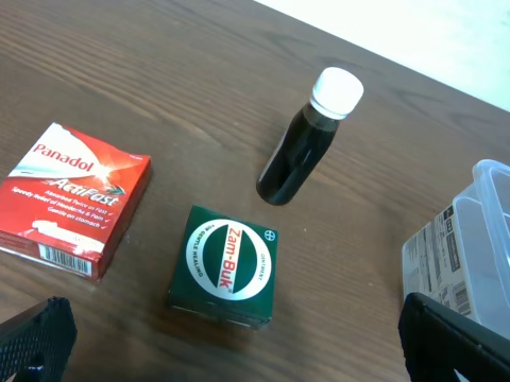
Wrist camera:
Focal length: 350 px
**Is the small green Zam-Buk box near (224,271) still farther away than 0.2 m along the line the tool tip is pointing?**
Nope.

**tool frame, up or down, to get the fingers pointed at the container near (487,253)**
Down.

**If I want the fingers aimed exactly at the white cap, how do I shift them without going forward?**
Right 0.070 m / up 0.035 m.

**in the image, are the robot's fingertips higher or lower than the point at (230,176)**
Lower.

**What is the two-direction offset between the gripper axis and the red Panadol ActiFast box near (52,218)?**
Left 0.098 m / down 0.027 m.

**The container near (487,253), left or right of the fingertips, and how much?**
Right 0.158 m.

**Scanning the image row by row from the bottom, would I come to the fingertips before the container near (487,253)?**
Yep.

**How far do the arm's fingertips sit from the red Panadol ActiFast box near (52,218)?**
0.140 m.

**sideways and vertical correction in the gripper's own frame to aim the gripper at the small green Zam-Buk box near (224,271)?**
Left 0.001 m / down 0.064 m.

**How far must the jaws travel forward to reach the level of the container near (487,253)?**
0.100 m.

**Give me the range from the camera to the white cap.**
0.218 m.

